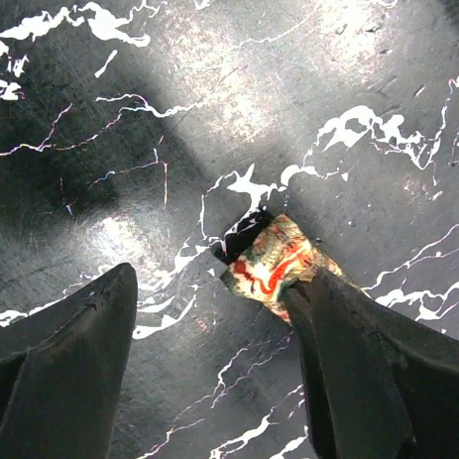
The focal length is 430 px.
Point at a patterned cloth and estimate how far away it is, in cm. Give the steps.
Location: (281, 260)
Opposite edges: (259, 300), (312, 246)
Size in pixels = √((312 - 259)² + (300 - 246)²) = 76 px
Actual size ≈ 3.4 cm
Distance = focal length × actual size / size in pixels = 430 × 3.4 / 76 = 19.2 cm
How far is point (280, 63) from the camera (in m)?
0.166
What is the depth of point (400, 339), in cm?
8.3
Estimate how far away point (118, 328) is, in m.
0.127
